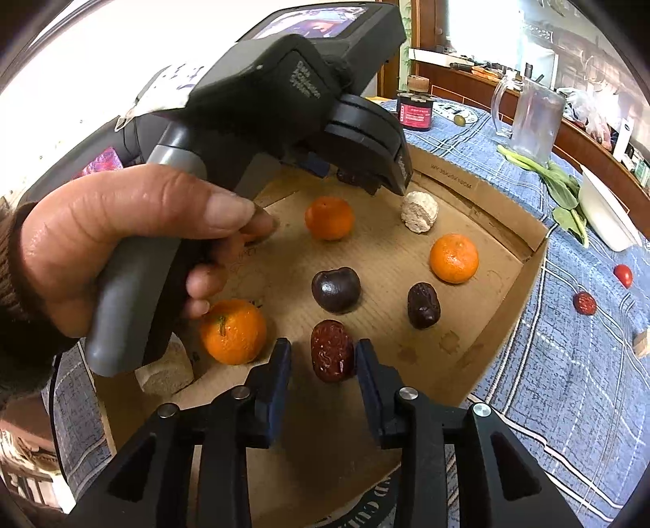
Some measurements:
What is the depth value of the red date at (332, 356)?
The camera is 113 mm from the red date at (332, 356).
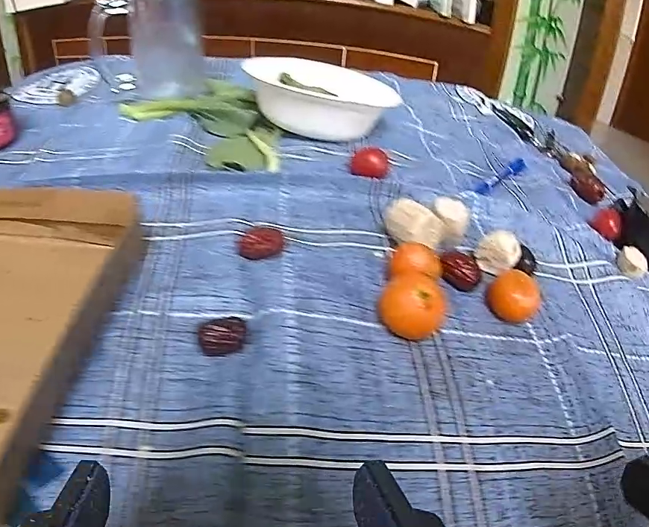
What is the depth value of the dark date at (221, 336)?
The camera is 216 mm from the dark date at (221, 336).
